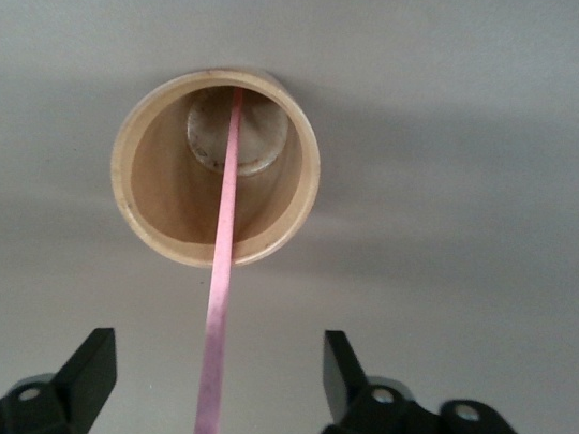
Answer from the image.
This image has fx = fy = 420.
Operator: Teleop check — nudging the hand 2 cm forward, would it still be short of the chopstick seen at (224, 255)? Yes or no?
Robot: no
Operator: Does the robot need to move its hand up or down, as its camera sees things, to point at the chopstick seen at (224, 255)?
Robot: up
